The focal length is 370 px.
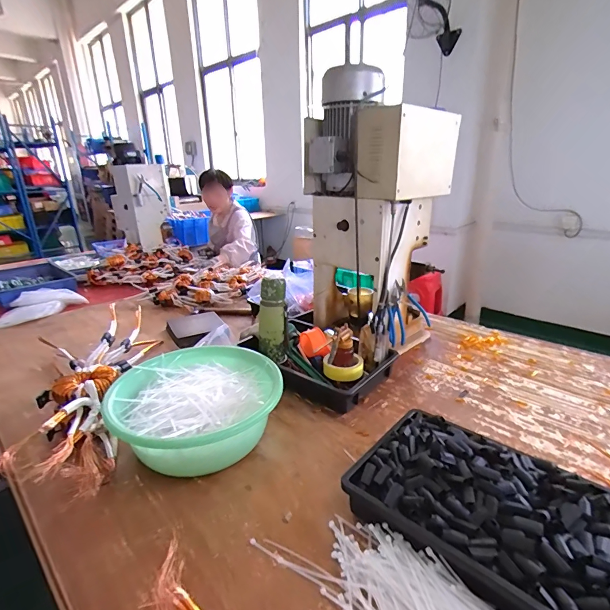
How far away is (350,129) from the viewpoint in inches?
35.59

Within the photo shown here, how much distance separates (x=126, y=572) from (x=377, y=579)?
323mm

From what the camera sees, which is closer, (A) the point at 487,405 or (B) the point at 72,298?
(A) the point at 487,405

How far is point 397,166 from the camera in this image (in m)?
0.823

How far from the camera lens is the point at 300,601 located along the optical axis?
1.468 feet

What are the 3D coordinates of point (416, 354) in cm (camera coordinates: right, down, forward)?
(31.4, 14.0, 103.8)

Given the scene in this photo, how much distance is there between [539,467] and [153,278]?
4.953ft

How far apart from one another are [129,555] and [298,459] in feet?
0.944

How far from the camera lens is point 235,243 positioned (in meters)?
1.797

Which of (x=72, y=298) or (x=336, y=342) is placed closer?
(x=336, y=342)

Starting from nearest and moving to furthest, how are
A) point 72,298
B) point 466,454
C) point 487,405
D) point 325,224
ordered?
point 466,454, point 487,405, point 325,224, point 72,298

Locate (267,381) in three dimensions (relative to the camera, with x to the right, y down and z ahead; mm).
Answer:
(-74, 152, 733)

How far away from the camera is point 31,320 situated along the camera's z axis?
3.955ft

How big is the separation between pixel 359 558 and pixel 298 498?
138mm

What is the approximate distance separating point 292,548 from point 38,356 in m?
0.897

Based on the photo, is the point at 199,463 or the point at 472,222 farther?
the point at 472,222

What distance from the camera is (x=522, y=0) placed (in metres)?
2.010

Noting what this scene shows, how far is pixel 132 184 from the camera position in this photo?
1.713m

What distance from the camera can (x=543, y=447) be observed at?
2.259ft

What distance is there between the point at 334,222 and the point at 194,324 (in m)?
0.549

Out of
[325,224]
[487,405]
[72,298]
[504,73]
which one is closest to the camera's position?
[487,405]

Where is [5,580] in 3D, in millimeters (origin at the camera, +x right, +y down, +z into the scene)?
(-1009, 928, 1239)

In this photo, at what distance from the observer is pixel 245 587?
0.464 metres
